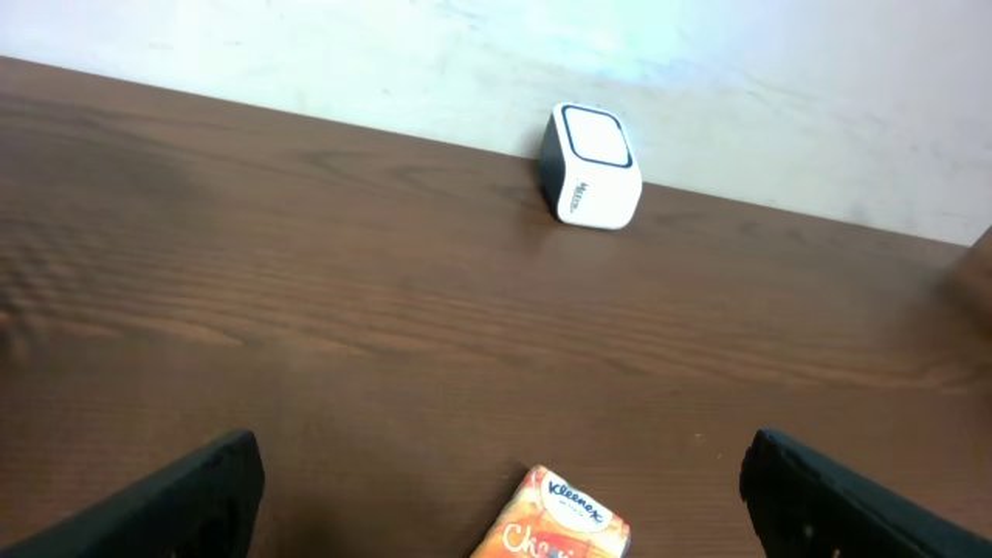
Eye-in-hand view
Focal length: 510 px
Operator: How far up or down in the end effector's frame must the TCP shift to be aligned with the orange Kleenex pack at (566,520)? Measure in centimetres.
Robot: down by 12.8
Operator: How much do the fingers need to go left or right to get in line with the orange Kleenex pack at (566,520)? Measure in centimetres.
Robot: right by 3.1
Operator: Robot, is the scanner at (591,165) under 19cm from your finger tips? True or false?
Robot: False.
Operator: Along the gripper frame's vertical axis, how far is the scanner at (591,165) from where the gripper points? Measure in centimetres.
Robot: down by 4.2
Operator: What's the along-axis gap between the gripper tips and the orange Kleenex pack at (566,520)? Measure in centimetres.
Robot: 8.7
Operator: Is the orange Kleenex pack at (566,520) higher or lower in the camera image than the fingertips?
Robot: Lower.
